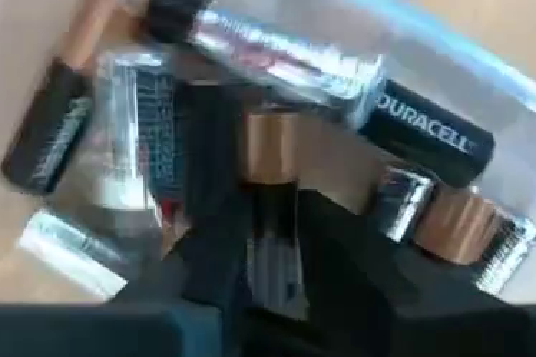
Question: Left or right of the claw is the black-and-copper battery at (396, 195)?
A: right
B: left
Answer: A

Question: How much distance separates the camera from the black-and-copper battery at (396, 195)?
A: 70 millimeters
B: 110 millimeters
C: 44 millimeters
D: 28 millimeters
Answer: B

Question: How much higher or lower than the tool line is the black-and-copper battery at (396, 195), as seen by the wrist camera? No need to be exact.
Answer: up: 4 millimeters

